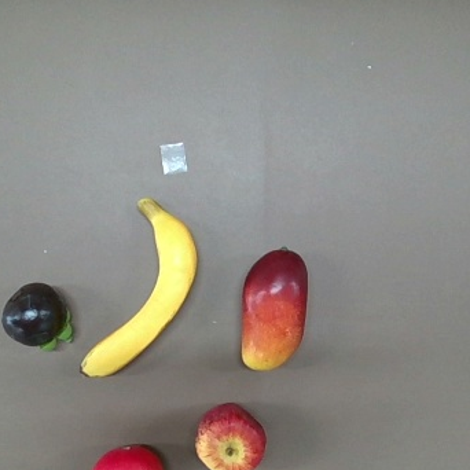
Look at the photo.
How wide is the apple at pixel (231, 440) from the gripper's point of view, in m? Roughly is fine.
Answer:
Approximately 0.07 m
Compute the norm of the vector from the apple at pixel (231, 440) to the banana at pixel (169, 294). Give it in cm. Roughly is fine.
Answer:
Approximately 15 cm
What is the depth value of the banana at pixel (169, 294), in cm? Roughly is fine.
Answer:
Approximately 52 cm
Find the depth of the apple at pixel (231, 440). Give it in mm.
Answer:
Approximately 514 mm
